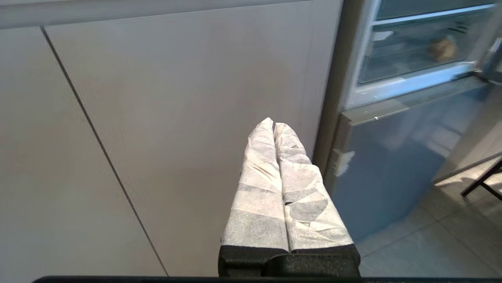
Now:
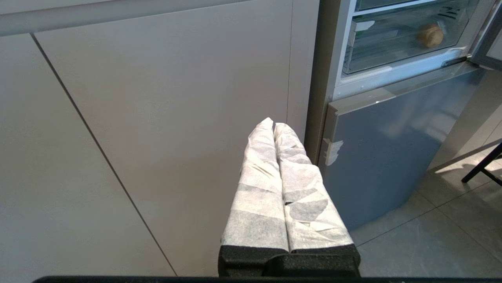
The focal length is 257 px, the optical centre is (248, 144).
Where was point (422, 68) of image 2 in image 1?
[433, 81]
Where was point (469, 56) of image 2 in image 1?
[477, 71]
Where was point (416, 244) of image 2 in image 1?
[417, 258]
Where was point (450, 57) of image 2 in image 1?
[459, 71]
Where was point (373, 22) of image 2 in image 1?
[389, 32]
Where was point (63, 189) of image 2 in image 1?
[61, 194]
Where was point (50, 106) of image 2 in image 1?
[54, 105]
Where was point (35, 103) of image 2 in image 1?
[38, 101]
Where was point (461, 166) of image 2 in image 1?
[460, 180]
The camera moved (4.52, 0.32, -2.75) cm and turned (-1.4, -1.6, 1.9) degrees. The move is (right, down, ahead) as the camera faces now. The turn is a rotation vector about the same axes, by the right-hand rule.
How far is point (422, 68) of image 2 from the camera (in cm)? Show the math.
Match in image 1: (433, 81)
Lens distortion: small
With the camera's turn undone = (433, 81) rotated by (1.4, 1.6, -1.9) degrees = (443, 66)
Shift in x = 443 - 422 = 21 px
Pixels from centre = 443 - 248 = 195 px
Depth = (focal length * move right - pixels from centre * move ahead) / shift = (257 * 4.52 - 195 * (-2.75)) / 21 = (1161.64 - (-536.25)) / 21 = 1697.89 / 21 = 80.9 cm
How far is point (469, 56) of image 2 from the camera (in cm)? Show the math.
Match in image 1: (477, 71)
Lens distortion: too large to triangulate
Depth: about 83.4 cm
